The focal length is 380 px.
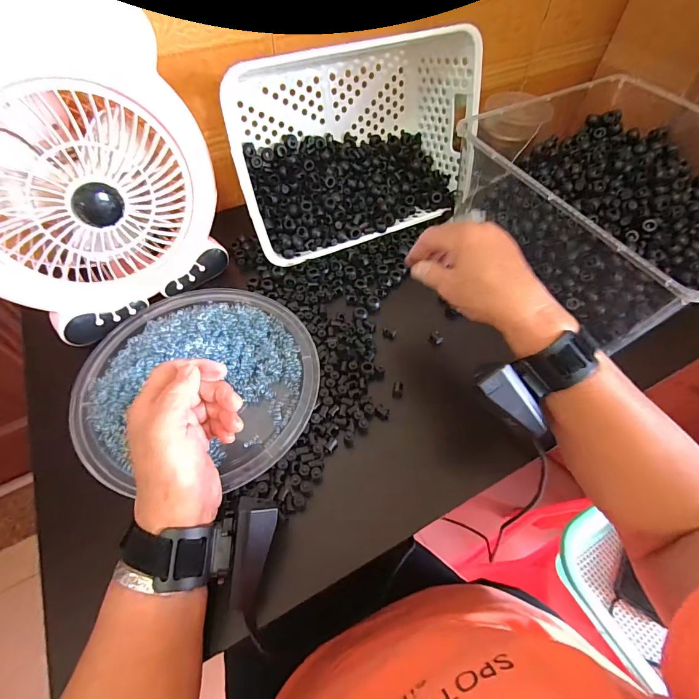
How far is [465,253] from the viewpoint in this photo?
1.048 ft

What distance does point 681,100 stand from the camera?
1.572ft

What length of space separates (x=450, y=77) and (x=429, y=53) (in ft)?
0.162

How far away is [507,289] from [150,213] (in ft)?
1.164

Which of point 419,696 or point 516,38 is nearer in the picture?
point 419,696

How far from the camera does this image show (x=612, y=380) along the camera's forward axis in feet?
0.974

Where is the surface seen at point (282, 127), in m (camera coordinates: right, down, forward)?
(-0.086, -0.287, 0.496)

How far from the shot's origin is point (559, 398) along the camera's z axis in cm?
30.9

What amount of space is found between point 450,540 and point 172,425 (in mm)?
901

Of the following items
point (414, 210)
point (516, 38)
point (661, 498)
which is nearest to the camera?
point (661, 498)

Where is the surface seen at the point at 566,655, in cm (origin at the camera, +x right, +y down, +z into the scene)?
(11.6, 16.4, 20.6)

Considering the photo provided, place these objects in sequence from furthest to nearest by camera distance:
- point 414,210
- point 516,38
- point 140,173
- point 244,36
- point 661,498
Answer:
point 516,38 → point 414,210 → point 244,36 → point 140,173 → point 661,498

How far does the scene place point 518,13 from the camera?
1.915 feet

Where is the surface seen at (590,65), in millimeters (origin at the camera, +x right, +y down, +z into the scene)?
(468, -551, 744)

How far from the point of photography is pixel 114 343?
16.22 inches

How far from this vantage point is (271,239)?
480 mm

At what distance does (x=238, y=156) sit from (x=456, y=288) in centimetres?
26.4

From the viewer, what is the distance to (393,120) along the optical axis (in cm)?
55.7

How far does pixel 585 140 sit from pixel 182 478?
2.070ft

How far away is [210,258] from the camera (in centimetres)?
46.6

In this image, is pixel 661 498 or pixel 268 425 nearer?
pixel 661 498

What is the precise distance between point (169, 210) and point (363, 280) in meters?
0.230
